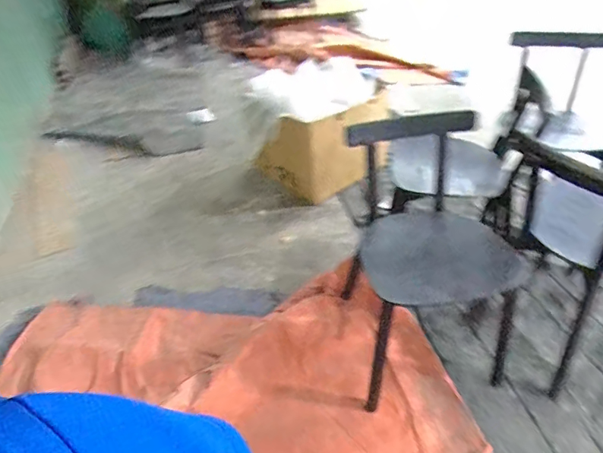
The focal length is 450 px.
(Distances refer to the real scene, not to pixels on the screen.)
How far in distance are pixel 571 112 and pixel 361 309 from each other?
122.9cm

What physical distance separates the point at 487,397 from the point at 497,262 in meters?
0.43

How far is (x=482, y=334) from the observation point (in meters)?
1.60

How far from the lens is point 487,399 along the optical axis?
4.723ft

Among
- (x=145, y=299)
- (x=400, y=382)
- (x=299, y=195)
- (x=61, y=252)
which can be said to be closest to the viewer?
(x=400, y=382)

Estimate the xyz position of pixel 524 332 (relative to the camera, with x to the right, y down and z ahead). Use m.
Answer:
(0.777, 0.369, 1.580)

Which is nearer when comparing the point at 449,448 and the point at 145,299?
the point at 449,448

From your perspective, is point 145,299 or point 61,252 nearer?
point 145,299

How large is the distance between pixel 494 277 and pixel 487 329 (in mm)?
277

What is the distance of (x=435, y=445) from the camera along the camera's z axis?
1.35 m

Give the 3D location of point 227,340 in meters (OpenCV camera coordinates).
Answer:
(-0.263, 0.406, 1.611)

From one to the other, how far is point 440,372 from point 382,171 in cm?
99.4

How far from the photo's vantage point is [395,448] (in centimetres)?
135.0

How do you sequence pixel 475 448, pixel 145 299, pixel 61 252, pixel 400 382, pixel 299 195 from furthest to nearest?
1. pixel 299 195
2. pixel 61 252
3. pixel 145 299
4. pixel 400 382
5. pixel 475 448

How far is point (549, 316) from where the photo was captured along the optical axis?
1.56 m

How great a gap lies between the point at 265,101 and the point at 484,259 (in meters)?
1.26

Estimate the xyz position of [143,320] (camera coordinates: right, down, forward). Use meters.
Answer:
(-0.627, 0.372, 1.795)

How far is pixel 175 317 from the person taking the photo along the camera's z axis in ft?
5.84

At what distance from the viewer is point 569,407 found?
137.3 centimetres

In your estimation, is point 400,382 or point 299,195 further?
point 299,195

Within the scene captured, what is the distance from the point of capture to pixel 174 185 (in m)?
2.53

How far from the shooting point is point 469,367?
5.230 ft

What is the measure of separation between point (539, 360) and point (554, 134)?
3.146 ft
